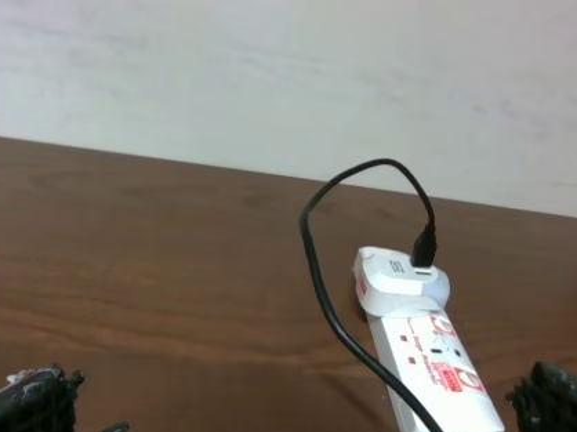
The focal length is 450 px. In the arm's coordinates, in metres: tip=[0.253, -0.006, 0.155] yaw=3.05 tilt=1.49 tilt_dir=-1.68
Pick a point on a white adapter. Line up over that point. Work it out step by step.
White adapter: at (401, 290)
Spot straight below the gripper: below the image
Error right in the image ≈ 0.101 m
Error up in the image ≈ 0.216 m
Image right, in the arm's axes = (cos(yaw), sin(yaw)) = (cos(3.05), sin(3.05)) = (-0.996, 0.091)
Image up, in the arm's axes = (-sin(yaw), cos(yaw)) = (-0.091, -0.996)
Move = error right × image right + error up × image up = 0.101 × (-0.996, 0.091) + 0.216 × (-0.091, -0.996) = (-0.120, -0.206) m
Target = tip + move = (0.253, -0.006) + (-0.120, -0.206) = (0.133, -0.212) m
Length of the move = √((-0.120)² + (-0.206)²) = 0.238 m
Lined up already (within 0.02 m)? 0.238 ≥ 0.02, so no
